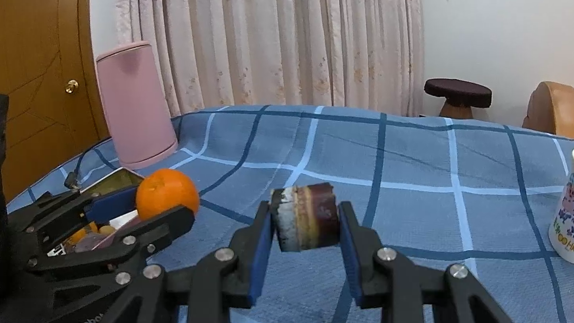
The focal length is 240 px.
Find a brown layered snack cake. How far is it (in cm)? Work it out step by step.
Position in the image: (305, 211)
Edge pixels: (300, 186), (310, 248)
Size in the image = √((310 − 300)² + (248 − 186)²) = 63 px
Actual size ≈ 3.0 cm
Distance = focal length × actual size / size in the image = 240 × 3.0 / 63 = 11.4 cm
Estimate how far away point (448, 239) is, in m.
0.191
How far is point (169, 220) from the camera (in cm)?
11.9
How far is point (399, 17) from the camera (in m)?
1.805
